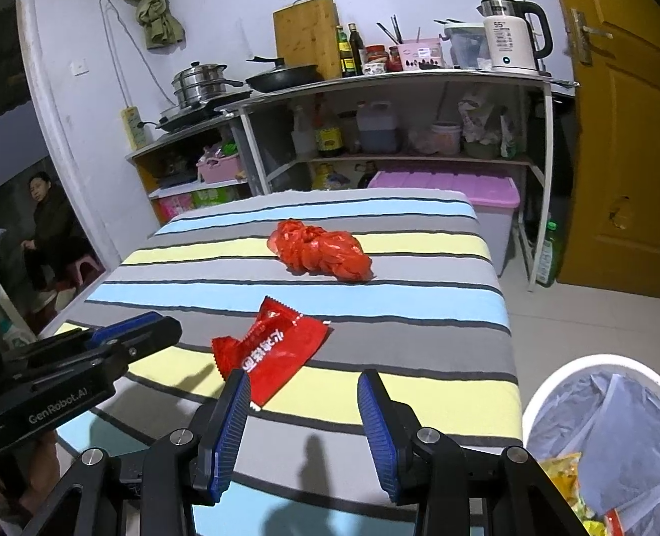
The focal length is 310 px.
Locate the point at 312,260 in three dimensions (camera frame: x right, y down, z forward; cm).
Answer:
(-1.8, -0.7, 32.0)

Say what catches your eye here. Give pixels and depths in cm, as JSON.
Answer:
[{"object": "red wrapper", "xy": [274, 348], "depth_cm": 25.4}]

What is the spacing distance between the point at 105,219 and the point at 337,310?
1.45 meters

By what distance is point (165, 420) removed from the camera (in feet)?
0.66

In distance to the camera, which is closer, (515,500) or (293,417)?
(515,500)

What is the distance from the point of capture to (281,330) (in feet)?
0.87

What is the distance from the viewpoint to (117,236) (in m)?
1.27

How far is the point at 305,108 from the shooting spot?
119.8 cm

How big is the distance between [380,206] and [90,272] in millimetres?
2210

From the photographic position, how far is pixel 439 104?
1126 millimetres

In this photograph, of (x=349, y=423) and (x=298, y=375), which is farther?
(x=298, y=375)

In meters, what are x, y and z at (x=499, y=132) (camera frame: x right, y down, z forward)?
(0.641, -0.520, 0.954)

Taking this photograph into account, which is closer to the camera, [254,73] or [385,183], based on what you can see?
[385,183]

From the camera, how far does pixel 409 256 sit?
334mm

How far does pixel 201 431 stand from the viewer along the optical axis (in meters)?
0.07

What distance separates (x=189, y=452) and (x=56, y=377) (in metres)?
0.08

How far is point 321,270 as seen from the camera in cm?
32.8

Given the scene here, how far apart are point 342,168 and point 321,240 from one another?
1.14 meters
